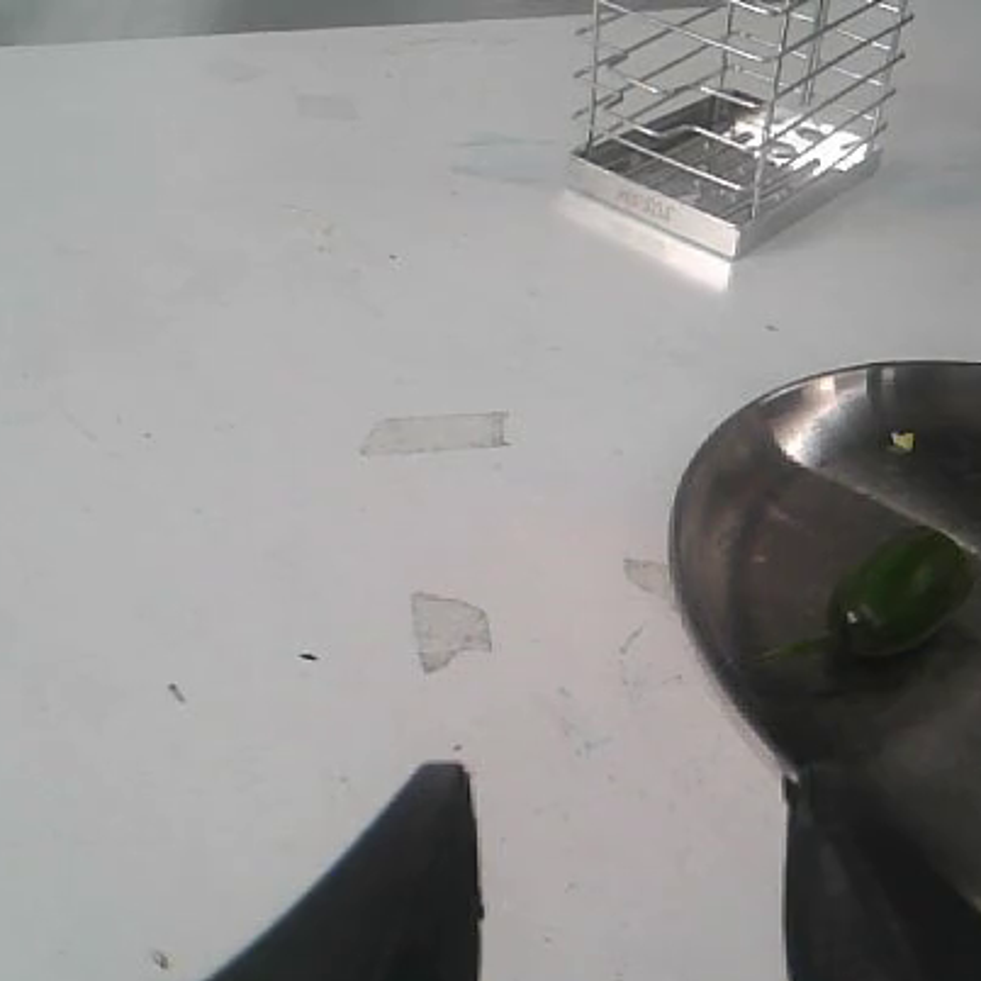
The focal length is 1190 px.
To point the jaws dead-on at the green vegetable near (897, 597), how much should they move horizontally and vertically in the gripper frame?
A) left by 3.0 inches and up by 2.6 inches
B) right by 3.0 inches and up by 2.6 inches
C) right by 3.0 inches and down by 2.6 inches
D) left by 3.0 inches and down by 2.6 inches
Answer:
C
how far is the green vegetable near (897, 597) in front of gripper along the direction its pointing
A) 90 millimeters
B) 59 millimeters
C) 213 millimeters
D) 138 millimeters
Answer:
C
